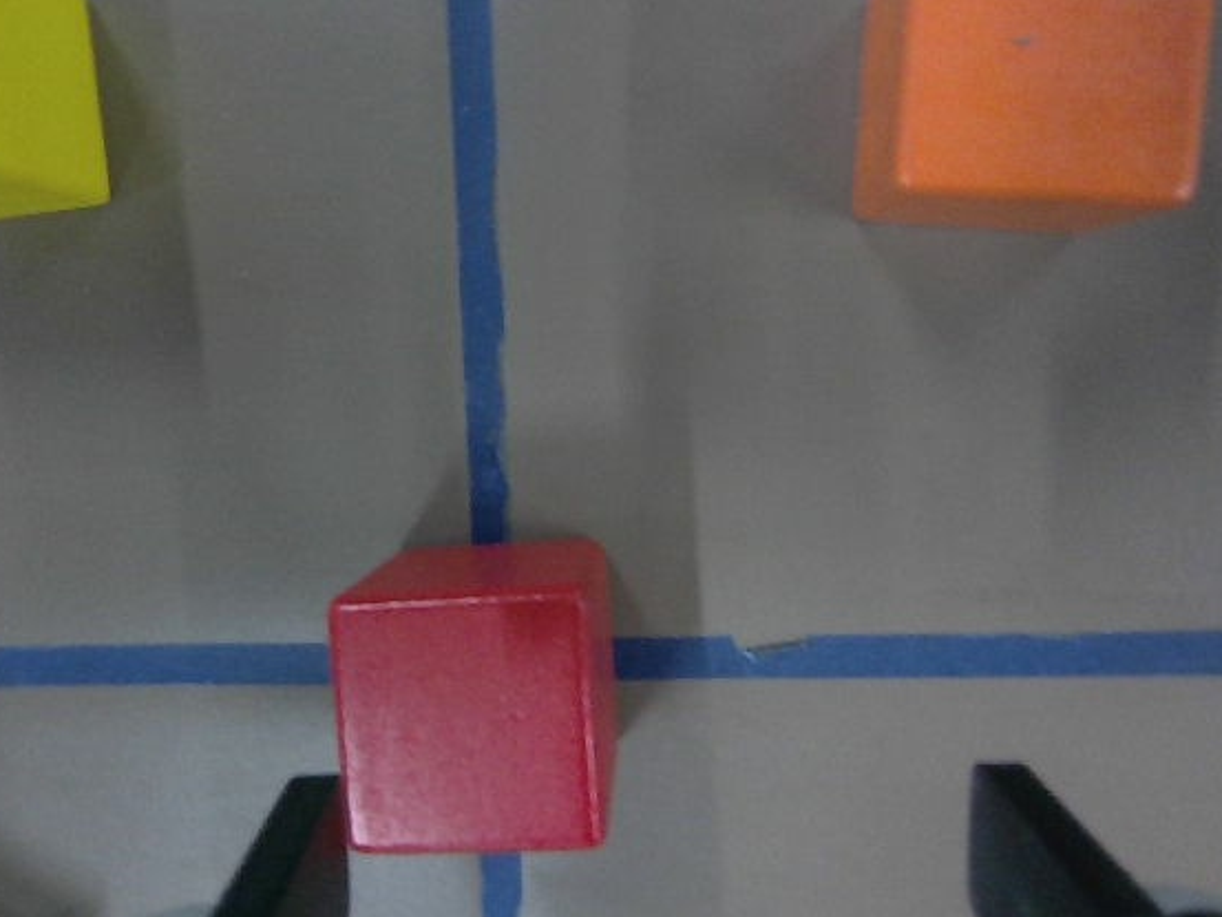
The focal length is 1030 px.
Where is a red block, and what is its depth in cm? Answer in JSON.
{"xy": [473, 652], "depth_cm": 18.9}
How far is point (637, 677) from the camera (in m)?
0.235
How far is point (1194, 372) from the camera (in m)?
0.218
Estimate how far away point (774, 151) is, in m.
0.223
